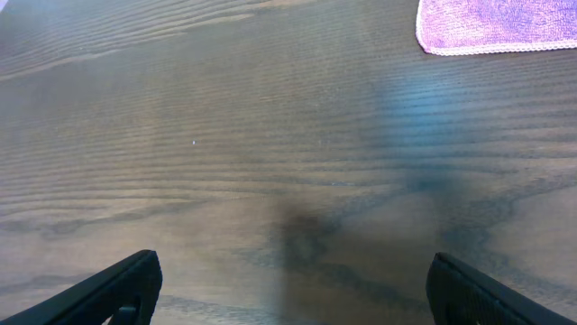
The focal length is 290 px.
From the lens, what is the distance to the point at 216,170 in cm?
21.3

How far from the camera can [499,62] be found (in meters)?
0.183

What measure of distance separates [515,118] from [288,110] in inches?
5.51

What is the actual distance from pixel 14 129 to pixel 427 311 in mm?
415

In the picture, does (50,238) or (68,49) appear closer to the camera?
(50,238)

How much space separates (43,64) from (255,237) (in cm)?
36.3

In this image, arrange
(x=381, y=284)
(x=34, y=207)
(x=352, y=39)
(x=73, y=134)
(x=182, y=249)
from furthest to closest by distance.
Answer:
(x=73, y=134)
(x=34, y=207)
(x=352, y=39)
(x=182, y=249)
(x=381, y=284)

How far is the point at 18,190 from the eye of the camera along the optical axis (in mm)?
269

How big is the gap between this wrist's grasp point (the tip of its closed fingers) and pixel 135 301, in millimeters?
45

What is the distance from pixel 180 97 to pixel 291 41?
0.107m

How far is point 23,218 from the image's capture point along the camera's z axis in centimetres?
25.1

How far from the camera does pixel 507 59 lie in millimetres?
183

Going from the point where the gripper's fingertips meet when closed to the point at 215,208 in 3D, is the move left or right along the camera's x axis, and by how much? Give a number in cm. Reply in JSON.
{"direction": "left", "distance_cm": 5.1}

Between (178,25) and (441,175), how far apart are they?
0.286 metres

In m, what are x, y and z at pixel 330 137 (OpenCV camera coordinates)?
(0.027, -0.017, 0.196)

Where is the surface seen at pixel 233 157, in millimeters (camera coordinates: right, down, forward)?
(-41, -4, 213)

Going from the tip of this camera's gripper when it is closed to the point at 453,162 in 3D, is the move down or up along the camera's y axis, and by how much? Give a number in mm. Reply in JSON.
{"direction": "up", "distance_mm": 34}

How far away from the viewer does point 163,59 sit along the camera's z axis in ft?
0.938

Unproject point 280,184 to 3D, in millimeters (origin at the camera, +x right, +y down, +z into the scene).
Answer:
(-6, 14, 193)

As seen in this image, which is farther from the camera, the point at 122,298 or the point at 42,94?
the point at 42,94

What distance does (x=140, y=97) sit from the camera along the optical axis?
0.890ft

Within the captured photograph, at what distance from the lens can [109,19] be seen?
13.71 inches

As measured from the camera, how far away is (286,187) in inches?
7.53

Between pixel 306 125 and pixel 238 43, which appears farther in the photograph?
pixel 238 43

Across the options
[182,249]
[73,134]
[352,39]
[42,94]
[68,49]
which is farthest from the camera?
[68,49]

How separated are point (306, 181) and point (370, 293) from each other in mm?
74

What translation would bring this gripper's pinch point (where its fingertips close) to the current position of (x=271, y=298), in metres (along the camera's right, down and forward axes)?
(-0.010, 0.043, 0.070)
